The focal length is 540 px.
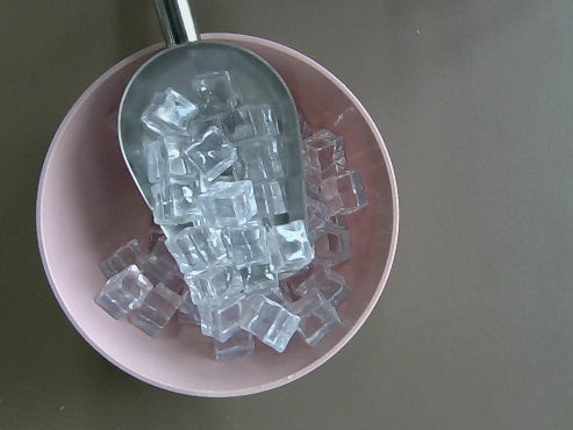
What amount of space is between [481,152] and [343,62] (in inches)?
4.74

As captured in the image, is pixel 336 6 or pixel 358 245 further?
pixel 336 6

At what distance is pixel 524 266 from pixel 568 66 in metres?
0.149

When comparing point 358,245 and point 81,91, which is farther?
point 81,91

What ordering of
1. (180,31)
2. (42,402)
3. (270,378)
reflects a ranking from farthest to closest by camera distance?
(42,402) > (270,378) > (180,31)

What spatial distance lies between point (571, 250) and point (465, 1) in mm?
197

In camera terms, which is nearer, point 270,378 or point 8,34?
point 270,378

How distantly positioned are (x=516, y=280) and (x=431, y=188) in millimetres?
90

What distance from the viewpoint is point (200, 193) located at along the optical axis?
0.300 meters

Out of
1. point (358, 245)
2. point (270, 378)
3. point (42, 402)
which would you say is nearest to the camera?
point (270, 378)

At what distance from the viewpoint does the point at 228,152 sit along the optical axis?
0.299m

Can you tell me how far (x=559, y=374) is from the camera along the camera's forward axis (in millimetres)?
393

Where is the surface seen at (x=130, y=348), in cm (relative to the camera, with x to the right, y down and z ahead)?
(-9.2, 7.8, 31.3)

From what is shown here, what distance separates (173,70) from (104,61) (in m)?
0.134

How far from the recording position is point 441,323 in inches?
15.47

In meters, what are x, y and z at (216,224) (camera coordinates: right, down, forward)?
(-0.039, 0.006, 0.299)

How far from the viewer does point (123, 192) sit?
367mm

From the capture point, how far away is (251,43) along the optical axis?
0.969 feet

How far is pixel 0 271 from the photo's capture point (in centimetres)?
39.2

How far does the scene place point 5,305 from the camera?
392mm

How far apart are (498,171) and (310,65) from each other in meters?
0.178

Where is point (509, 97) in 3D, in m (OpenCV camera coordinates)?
(0.162, -0.086, 0.396)

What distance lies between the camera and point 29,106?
39.4 cm
